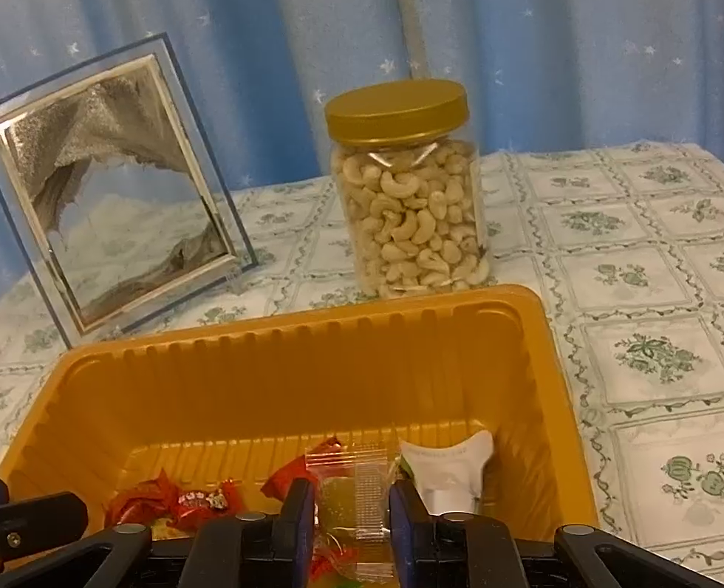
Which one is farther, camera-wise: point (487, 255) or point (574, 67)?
Point (574, 67)

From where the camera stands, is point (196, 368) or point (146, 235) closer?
Point (196, 368)

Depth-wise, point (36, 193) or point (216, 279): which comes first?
Point (36, 193)

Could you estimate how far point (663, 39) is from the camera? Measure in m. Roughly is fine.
0.52 metres

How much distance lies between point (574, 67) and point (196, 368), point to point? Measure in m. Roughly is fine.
0.55 metres

